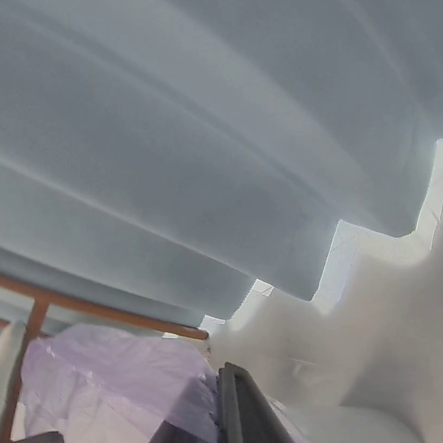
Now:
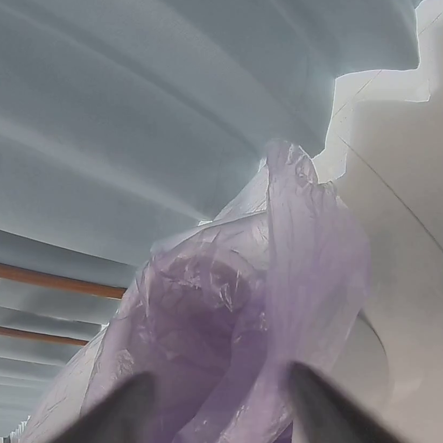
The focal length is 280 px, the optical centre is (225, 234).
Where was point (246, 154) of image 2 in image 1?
[327, 216]
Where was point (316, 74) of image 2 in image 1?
[420, 141]
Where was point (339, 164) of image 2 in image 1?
[425, 242]
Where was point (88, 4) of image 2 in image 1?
[150, 54]
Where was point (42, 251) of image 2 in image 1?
[96, 283]
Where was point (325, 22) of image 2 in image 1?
[438, 80]
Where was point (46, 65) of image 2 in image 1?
[101, 118]
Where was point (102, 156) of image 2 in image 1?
[164, 228]
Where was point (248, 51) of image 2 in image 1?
[350, 123]
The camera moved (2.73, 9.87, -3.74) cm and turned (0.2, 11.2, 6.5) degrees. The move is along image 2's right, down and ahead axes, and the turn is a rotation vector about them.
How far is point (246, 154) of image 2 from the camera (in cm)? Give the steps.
In image 1: (327, 216)
Lens distortion: small
With the camera's turn undone = (327, 216) rotated by (-0.2, -11.2, -6.5) degrees = (266, 210)
Disparity in y = 210 − 154 = 56 px
Pixels from centre = 210 − 234 = -24 px
Depth = (focal length × move down − pixels from centre × move ahead) / disparity = (280 × 9.87 − (-24) × (-3.74)) / 56 = (2763.6 − 89.76) / 56 = 2673.84 / 56 = 47.7 cm
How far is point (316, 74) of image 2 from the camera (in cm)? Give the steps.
In image 1: (420, 141)
Lens distortion: too large to triangulate
Depth by eye ≈ 36.7 cm
